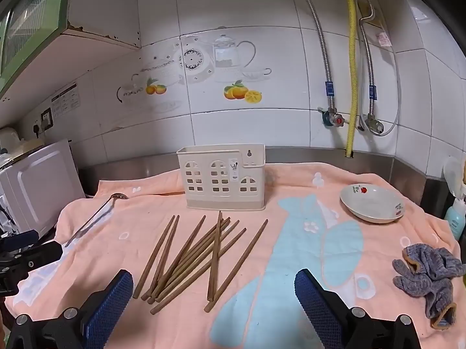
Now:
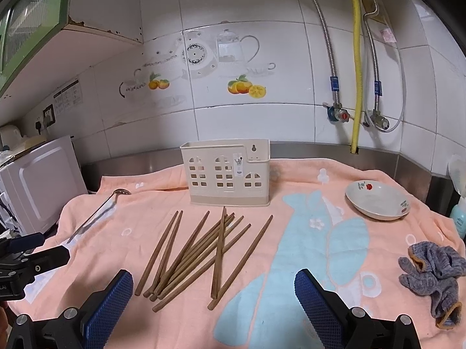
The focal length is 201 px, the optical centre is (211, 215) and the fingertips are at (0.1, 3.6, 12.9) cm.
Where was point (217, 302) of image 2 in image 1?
[213, 304]
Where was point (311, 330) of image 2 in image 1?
[306, 331]
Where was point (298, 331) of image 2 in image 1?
[293, 332]
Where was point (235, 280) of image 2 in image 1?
[231, 282]
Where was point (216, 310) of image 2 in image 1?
[212, 312]
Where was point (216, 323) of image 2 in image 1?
[212, 325]
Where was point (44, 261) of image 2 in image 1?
[37, 257]
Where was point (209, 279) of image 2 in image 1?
[206, 282]
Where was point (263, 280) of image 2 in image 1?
[258, 283]
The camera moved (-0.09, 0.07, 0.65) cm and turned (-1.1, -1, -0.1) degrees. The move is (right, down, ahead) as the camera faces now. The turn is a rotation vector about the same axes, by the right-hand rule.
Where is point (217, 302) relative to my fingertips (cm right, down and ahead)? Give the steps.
Same point in image 1: (213, 304)
Lens distortion: small
Corrected for the turn = (213, 304) rotated by (1.1, 1, 0.1) degrees = (216, 299)
Shift in y = 299 - 302 = -3 px, too small to triangulate
Depth by eye ≈ 24.8 cm
Right of the camera ≈ 0.8 cm
Down from the camera ≈ 11.5 cm
From the fingertips = (right, down, depth) - fingertips = (0.8, 11.5, 24.8) - (0.1, 3.6, 12.9) = (0.7, 7.9, 11.9) cm
Is that point where the fingertips would close? no
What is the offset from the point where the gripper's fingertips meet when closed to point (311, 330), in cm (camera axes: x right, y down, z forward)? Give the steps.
Same point in image 1: (306, 331)
Lens distortion: too large to triangulate
Depth by eye ≈ 18.8 cm
Right of the camera ≈ 11.8 cm
Down from the camera ≈ 13.7 cm
From the fingertips = (right, down, depth) - fingertips = (11.8, 13.7, 18.8) - (0.1, 3.6, 12.9) = (11.7, 10.1, 5.9) cm
Is that point where the fingertips would close? no
